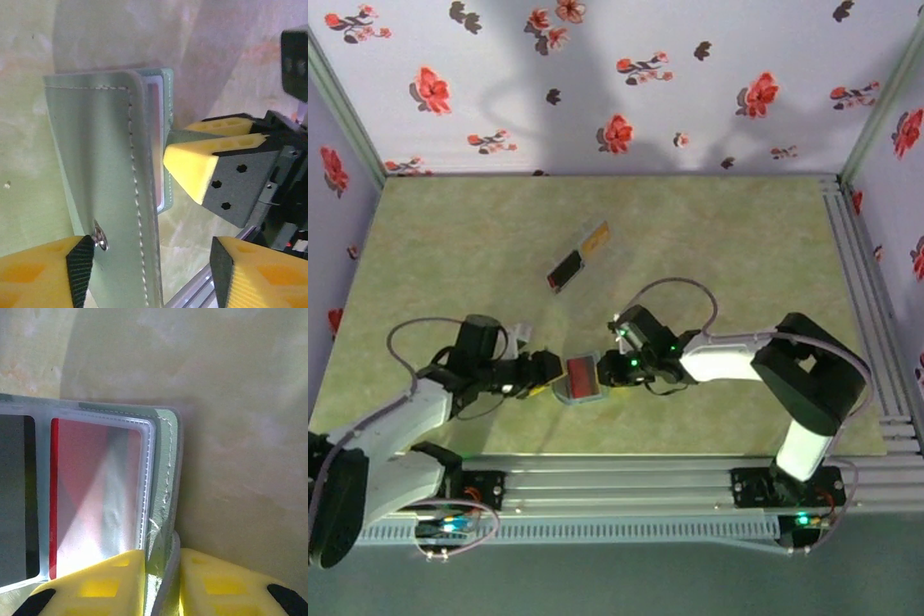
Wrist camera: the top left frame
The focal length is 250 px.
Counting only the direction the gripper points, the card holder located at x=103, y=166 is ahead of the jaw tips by 0.3 in.
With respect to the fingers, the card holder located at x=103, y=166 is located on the left.
